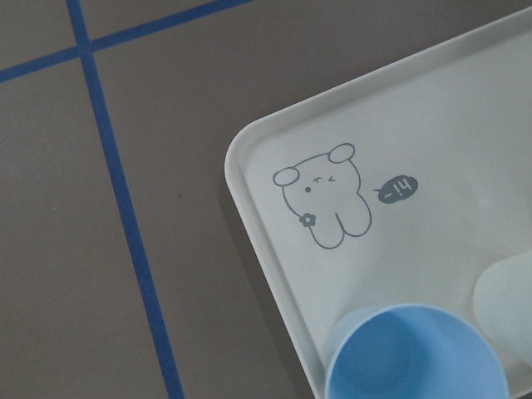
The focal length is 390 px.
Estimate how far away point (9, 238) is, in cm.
26.7
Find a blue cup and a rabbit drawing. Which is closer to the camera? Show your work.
Blue cup: pixel (416, 357), depth ≈ 23.5 cm
Rabbit drawing: pixel (323, 195), depth ≈ 26.2 cm
Depths: 23.5 < 26.2
Closer: blue cup
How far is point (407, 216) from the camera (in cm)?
25.7
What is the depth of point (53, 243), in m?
0.265
